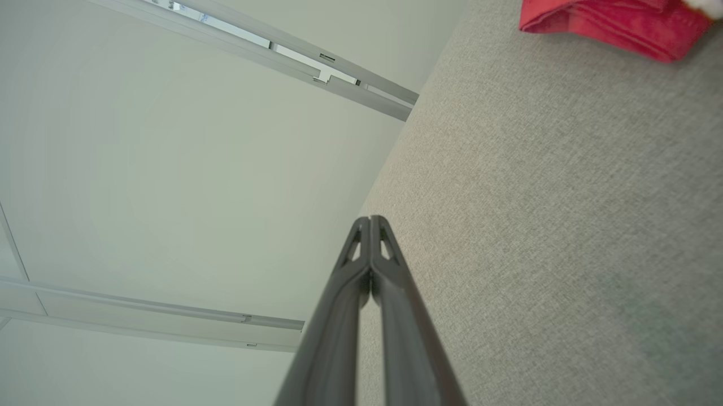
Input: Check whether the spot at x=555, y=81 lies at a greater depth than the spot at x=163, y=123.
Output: no
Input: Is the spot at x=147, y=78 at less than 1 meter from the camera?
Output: yes
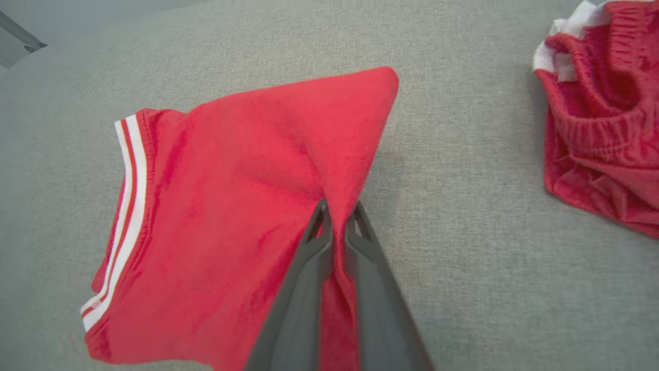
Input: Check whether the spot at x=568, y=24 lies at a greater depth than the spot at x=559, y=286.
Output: yes
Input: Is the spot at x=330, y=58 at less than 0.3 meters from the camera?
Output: yes
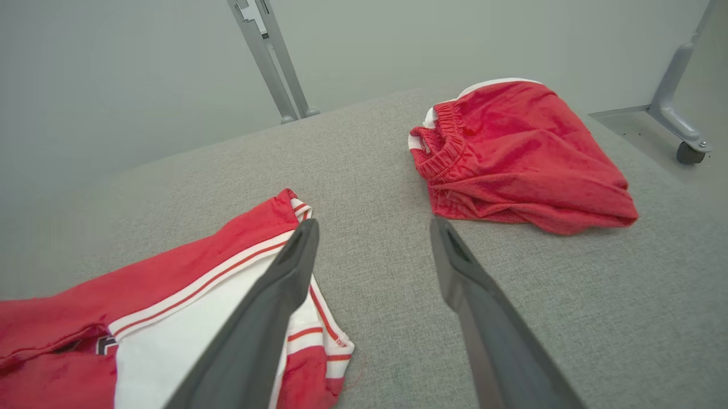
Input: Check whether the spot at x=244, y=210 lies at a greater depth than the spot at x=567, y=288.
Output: yes
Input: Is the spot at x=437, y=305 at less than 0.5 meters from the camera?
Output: yes
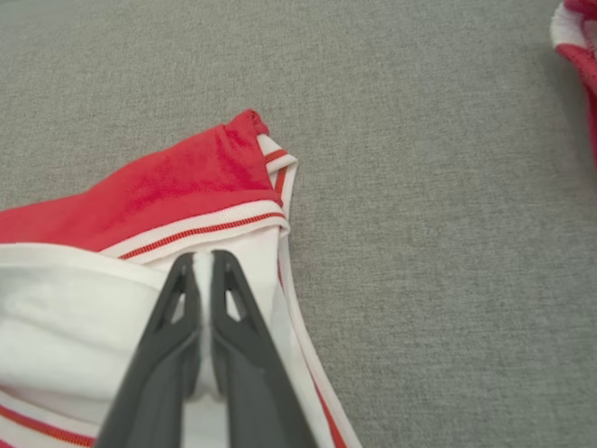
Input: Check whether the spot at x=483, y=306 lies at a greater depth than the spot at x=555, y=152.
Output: no
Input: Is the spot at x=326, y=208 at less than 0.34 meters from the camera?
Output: yes
